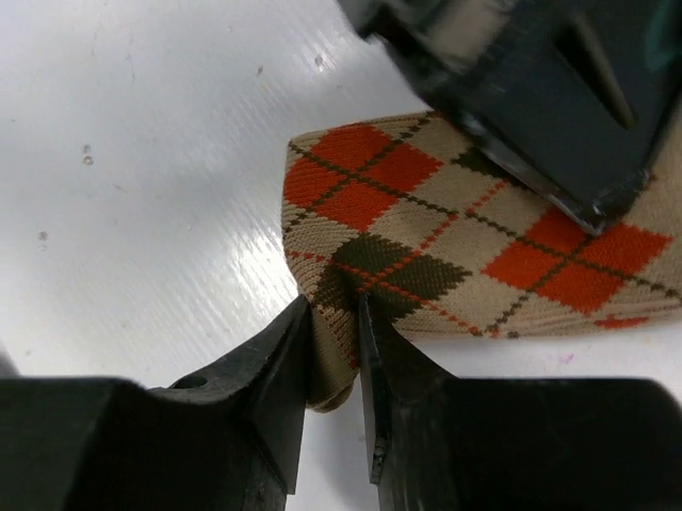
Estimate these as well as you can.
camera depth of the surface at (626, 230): 5.2 inches
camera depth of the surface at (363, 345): 5.2 inches
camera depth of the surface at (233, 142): 6.7 inches
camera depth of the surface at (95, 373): 6.9 inches
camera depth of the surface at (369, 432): 4.5 inches
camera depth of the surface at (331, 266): 5.9 inches
